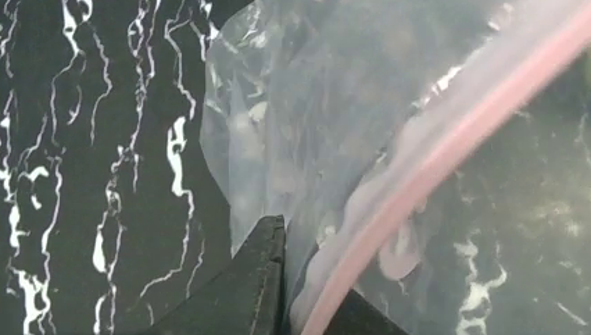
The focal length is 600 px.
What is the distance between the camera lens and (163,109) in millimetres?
402

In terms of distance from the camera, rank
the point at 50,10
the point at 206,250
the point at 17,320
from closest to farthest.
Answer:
the point at 206,250 < the point at 17,320 < the point at 50,10

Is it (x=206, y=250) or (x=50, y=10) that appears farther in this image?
(x=50, y=10)

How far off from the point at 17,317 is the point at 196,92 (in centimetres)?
19.6

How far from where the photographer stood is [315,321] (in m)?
0.09

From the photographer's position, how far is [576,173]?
0.33 metres

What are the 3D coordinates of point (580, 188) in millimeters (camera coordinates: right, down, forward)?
(155, 11, 325)

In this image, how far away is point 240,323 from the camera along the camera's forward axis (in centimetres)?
8.4

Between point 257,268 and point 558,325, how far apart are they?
0.26 m

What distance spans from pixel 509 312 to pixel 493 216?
0.05 m

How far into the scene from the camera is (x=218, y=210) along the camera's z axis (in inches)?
14.92

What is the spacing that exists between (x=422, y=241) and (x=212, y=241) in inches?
5.06

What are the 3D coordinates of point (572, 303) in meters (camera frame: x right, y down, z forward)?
(0.146, 0.072, 0.316)

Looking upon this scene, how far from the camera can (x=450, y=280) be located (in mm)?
335

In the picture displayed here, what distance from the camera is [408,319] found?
33.7 centimetres

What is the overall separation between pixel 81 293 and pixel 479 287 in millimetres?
252

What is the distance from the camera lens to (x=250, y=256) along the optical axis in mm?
117

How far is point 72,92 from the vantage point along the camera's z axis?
16.70 inches

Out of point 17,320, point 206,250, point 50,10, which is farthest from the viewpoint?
point 50,10

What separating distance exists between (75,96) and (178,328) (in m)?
0.38

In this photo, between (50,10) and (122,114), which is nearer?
(122,114)

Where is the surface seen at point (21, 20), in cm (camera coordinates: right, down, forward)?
(-20.6, -11.1, 44.8)
